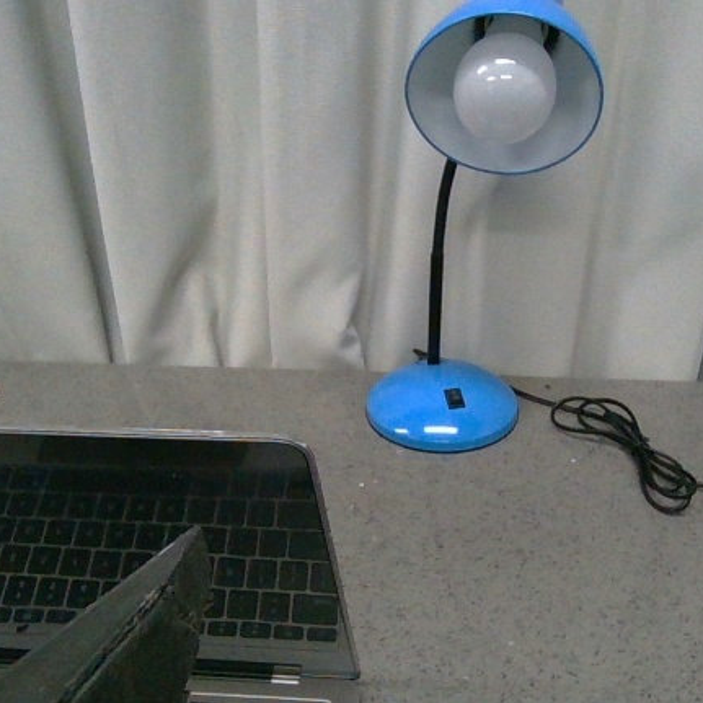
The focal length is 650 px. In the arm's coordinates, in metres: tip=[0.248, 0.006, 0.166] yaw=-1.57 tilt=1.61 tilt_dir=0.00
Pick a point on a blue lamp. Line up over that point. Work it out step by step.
Blue lamp: pixel (483, 98)
Where the gripper would land: below the image
Offset right in the image ~ 0.034 m
Offset up in the image ~ 0.328 m
Image right, in the arm's axes = (cos(yaw), sin(yaw)) = (cos(-1.57), sin(-1.57)) = (0.001, -1.000)
Image up, in the arm's axes = (-sin(yaw), cos(yaw)) = (1.000, 0.001)
Move = offset right * image right + offset up * image up = 0.034 * (0.001, -1.000) + 0.328 * (1.000, 0.001) = (0.328, -0.034) m
Target = tip + move = (0.248, 0.006) + (0.328, -0.034) = (0.576, -0.028) m
Length of the move = sqrt(0.328**2 + (-0.034)**2) = 0.330 m
Lined up before the move (within 0.02 m)? 0.330 >= 0.02, so no
